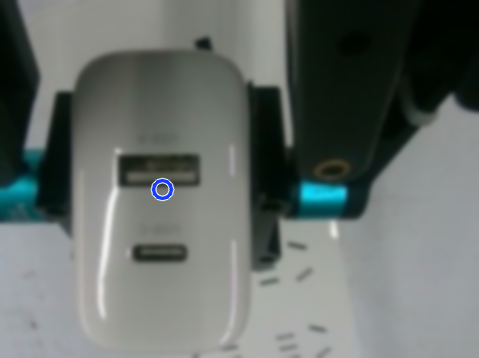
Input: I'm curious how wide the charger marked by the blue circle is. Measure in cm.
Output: I'd estimate 3 centimetres.
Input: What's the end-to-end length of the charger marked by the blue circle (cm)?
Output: My estimate is 6 centimetres.
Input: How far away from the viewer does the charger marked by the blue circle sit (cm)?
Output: It's 8 centimetres away.
